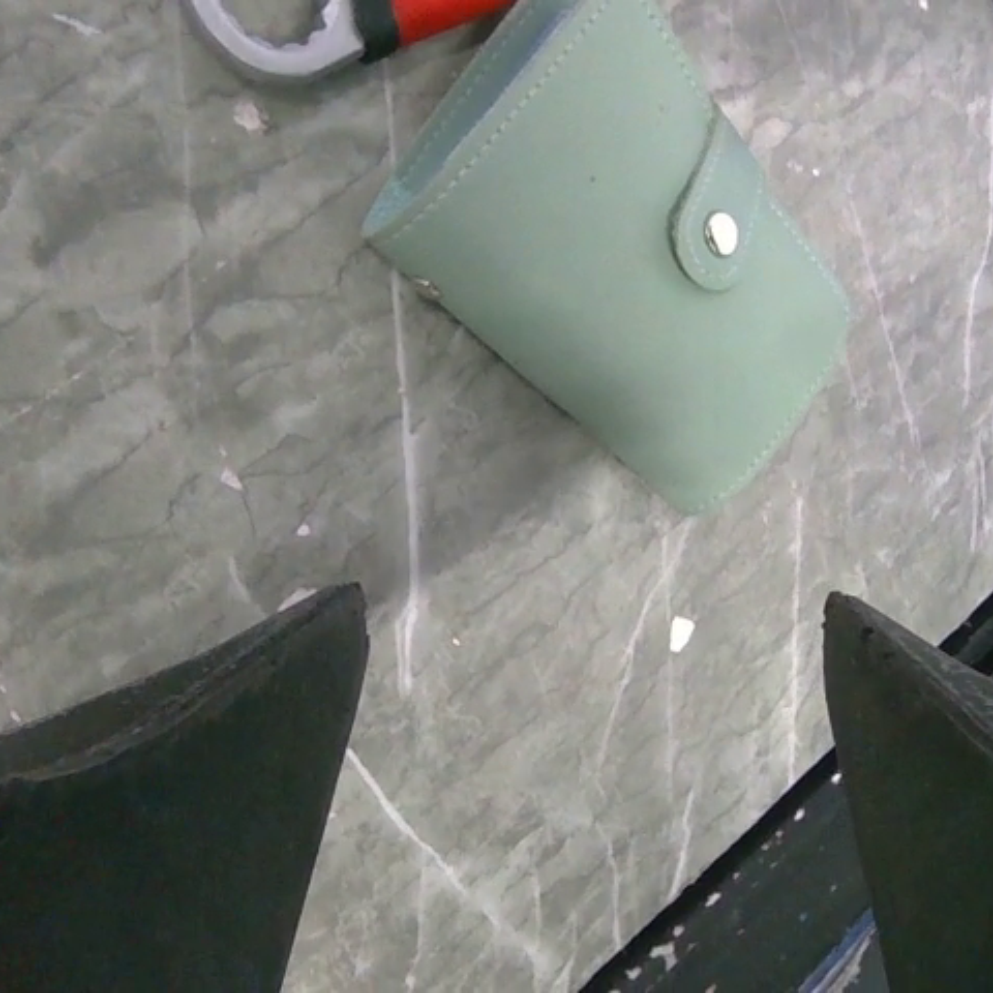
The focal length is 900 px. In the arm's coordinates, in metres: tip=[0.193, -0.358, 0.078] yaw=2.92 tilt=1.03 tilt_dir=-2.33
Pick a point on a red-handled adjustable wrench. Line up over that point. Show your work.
Red-handled adjustable wrench: pixel (286, 63)
Where the gripper would land: (416, 566)
Error right in the image ≈ -0.033 m
Error up in the image ≈ 0.095 m
Image right, in the arm's axes = (cos(yaw), sin(yaw)) = (cos(2.92), sin(2.92)) = (-0.976, 0.220)
Image up, in the arm's axes = (-sin(yaw), cos(yaw)) = (-0.220, -0.976)
Move = error right × image right + error up × image up = -0.033 × (-0.976, 0.220) + 0.095 × (-0.220, -0.976) = (0.011, -0.100) m
Goal = tip + move = (0.193, -0.358) + (0.011, -0.100) = (0.204, -0.458) m
Length of the move = √(0.011² + (-0.100)²) = 0.101 m
Lined up before moving (within 0.02 m)? 0.101 ≥ 0.02, so no
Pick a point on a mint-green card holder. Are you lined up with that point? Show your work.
Mint-green card holder: pixel (578, 218)
Where the gripper would land: (416, 566)
Error right in the image ≈ 0.020 m
Error up in the image ≈ 0.072 m
Image right, in the arm's axes = (cos(yaw), sin(yaw)) = (cos(2.92), sin(2.92)) = (-0.976, 0.220)
Image up, in the arm's axes = (-sin(yaw), cos(yaw)) = (-0.220, -0.976)
Move = error right × image right + error up × image up = 0.020 × (-0.976, 0.220) + 0.072 × (-0.220, -0.976) = (-0.035, -0.066) m
Goal = tip + move = (0.193, -0.358) + (-0.035, -0.066) = (0.158, -0.424) m
Length of the move = √((-0.035)² + (-0.066)²) = 0.075 m
Lined up (within 0.02 m)? 0.075 ≥ 0.02, so no
